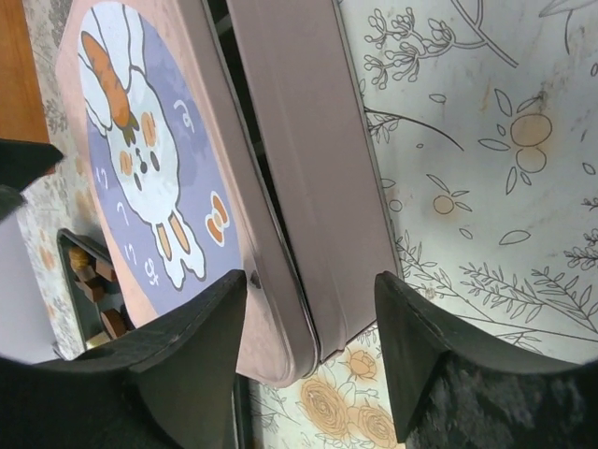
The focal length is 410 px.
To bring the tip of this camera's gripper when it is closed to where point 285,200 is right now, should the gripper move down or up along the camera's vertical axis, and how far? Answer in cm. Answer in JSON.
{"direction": "up", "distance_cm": 2.8}

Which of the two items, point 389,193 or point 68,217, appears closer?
point 389,193

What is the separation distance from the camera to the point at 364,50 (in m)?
0.169

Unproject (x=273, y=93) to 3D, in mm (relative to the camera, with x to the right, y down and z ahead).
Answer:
(-9, -46, 143)

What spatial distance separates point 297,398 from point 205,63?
0.224 meters

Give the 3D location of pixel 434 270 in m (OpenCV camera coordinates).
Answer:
(0.059, 0.020, 0.174)

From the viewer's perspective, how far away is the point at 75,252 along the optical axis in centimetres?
48.9

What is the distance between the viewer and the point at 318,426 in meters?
0.268

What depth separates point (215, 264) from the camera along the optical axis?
0.554 ft

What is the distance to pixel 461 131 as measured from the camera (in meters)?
0.150

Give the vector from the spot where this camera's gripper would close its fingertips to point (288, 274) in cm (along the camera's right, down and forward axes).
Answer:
(-0.8, -0.2, -0.2)

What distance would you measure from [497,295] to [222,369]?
0.367 ft

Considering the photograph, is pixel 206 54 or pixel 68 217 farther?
pixel 68 217

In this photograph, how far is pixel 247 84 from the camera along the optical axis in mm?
145

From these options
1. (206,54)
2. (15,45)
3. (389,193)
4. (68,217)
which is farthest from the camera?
(68,217)

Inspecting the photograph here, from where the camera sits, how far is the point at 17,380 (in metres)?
0.038

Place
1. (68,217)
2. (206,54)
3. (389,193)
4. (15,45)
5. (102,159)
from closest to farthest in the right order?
(206,54)
(389,193)
(102,159)
(15,45)
(68,217)

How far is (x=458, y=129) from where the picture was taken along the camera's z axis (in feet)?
0.495

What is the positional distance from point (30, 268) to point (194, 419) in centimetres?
89.9

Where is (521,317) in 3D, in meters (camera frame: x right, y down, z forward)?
(0.087, 0.036, 0.153)

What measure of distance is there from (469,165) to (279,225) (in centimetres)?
7.5

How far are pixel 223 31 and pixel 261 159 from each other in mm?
45

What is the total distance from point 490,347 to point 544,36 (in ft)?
0.343

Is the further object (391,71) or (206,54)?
(391,71)

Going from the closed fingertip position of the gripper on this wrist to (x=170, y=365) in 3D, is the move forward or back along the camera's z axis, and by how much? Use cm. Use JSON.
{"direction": "back", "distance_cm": 8.0}

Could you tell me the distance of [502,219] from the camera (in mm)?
148

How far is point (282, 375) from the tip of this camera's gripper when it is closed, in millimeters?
38
